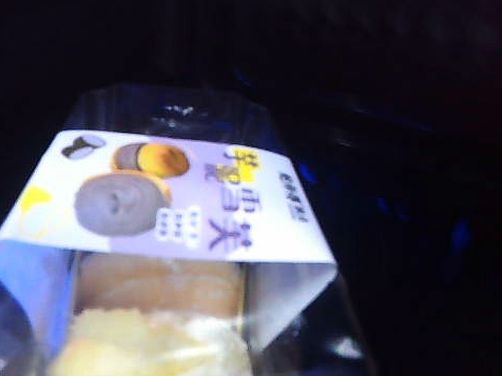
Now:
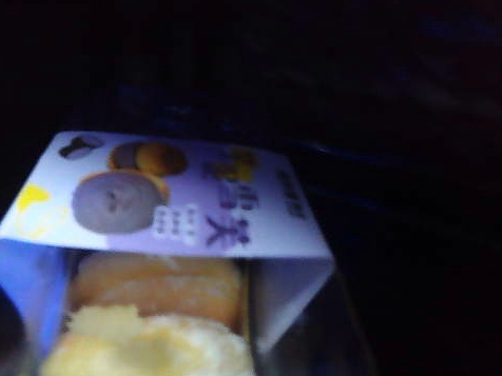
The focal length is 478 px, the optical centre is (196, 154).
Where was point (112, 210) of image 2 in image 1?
moved
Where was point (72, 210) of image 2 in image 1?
moved
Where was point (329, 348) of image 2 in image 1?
on the gripper
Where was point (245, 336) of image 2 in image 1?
moved
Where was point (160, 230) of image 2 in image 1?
moved
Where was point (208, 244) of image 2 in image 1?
moved
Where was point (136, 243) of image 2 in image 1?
moved
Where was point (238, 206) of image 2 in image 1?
moved
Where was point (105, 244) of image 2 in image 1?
moved
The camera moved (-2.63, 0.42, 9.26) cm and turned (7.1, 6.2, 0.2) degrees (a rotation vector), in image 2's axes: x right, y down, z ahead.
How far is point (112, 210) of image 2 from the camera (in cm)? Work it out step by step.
In image 1: it moved, so can't triangulate
Depth ~ 9.0 cm
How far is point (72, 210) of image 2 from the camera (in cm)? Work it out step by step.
In image 1: it moved, so can't triangulate
Depth ~ 8.9 cm
